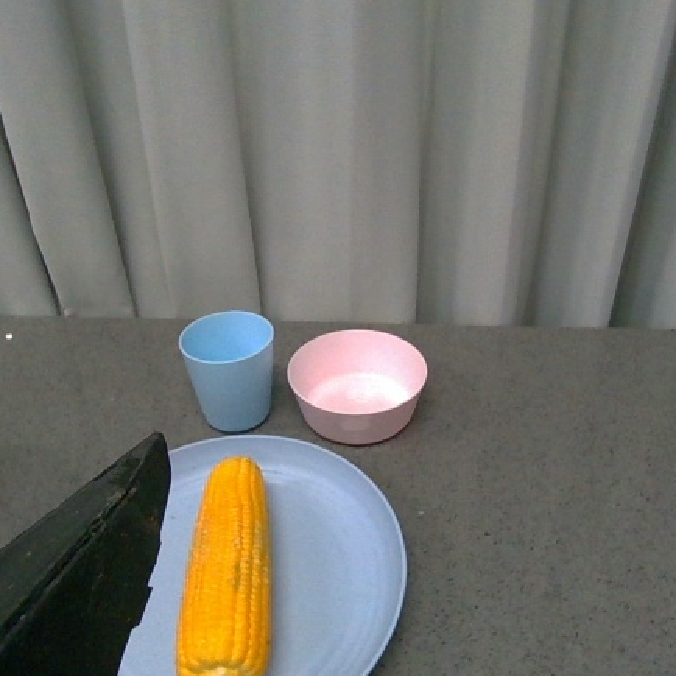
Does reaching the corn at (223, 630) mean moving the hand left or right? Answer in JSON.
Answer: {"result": "left"}
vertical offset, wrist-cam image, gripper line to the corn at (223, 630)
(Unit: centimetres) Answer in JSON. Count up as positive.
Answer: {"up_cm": -23.4}
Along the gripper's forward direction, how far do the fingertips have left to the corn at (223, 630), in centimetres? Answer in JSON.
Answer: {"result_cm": 11.7}
